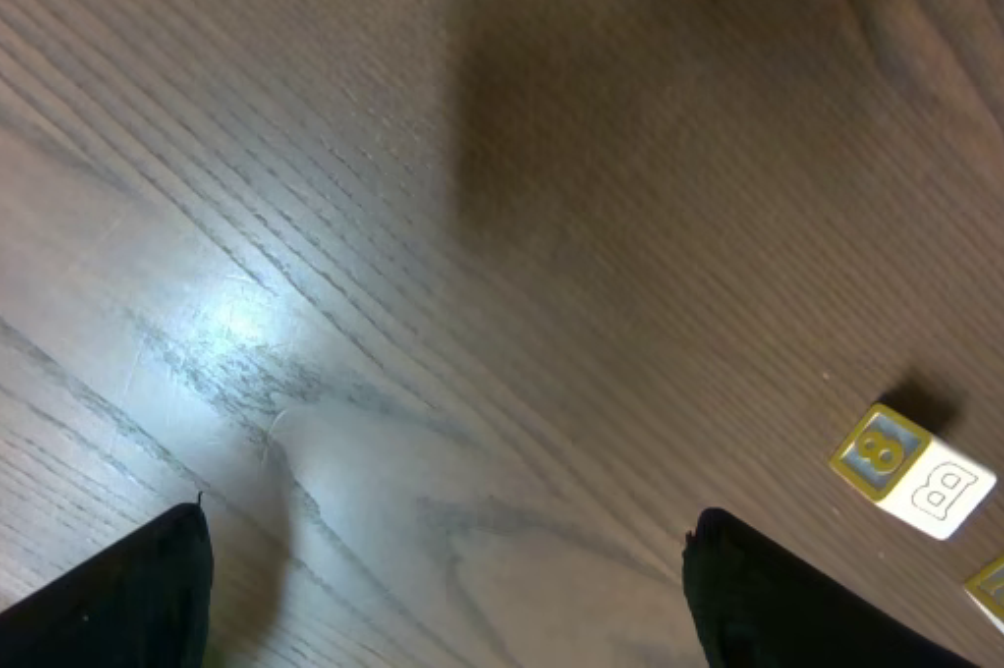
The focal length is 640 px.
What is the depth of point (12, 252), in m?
0.207
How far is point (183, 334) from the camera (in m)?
0.218
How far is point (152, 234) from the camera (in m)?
0.208
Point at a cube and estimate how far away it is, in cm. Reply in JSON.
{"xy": [924, 482], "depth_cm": 20.9}
